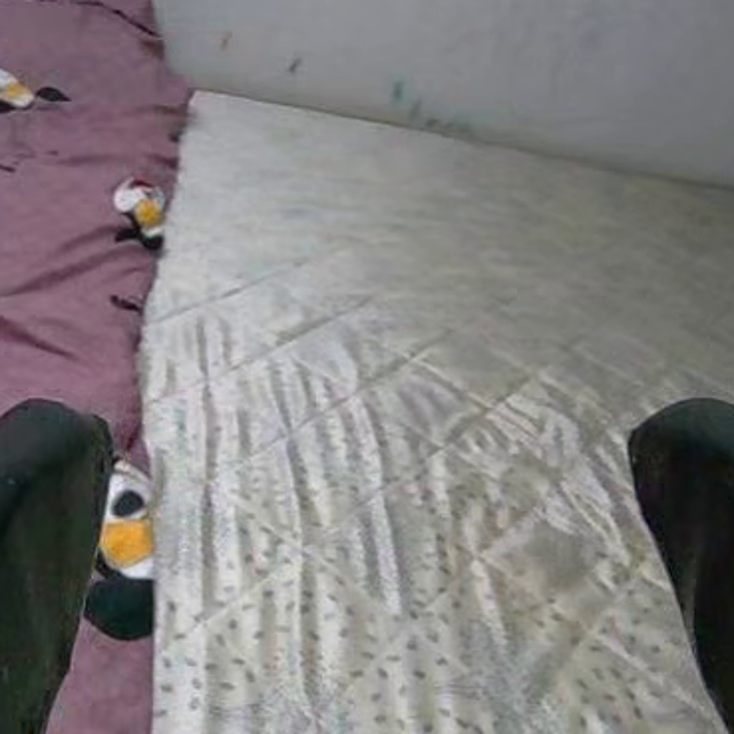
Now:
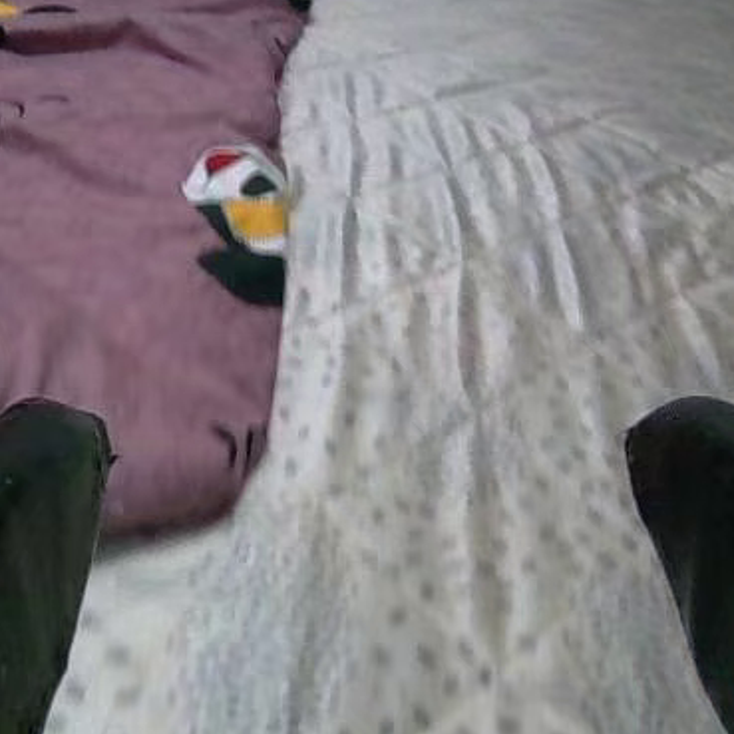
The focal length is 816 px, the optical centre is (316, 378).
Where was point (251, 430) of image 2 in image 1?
out of view
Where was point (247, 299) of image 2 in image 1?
[124, 637]
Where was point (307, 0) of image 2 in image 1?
[159, 237]
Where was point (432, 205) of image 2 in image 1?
[276, 483]
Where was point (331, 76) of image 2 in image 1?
[184, 326]
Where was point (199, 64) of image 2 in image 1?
[67, 353]
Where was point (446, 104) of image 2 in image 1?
[286, 352]
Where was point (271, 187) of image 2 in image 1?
[138, 503]
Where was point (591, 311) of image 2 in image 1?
[407, 588]
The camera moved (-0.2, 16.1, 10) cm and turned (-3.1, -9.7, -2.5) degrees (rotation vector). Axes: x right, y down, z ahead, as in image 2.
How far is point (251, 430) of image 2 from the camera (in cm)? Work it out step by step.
Same point in image 1: out of view, so can't triangulate
Depth: about 33.2 cm
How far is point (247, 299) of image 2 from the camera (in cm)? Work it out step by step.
Same point in image 1: (124, 637)
Lens distortion: small
Corrected for the turn = (124, 637) rotated by (3.1, 9.7, 2.5) degrees = (258, 578)
Disparity in y = 578 - 299 = 279 px
Pixels from centre = 578 - 378 = 200 px
Depth = (focal length * move down - pixels from centre * move ahead) / disparity = (816 * 16.1 - 200 * 10) / 279 = (13137.6 - 2000) / 279 = 11137.6 / 279 = 39.9 cm
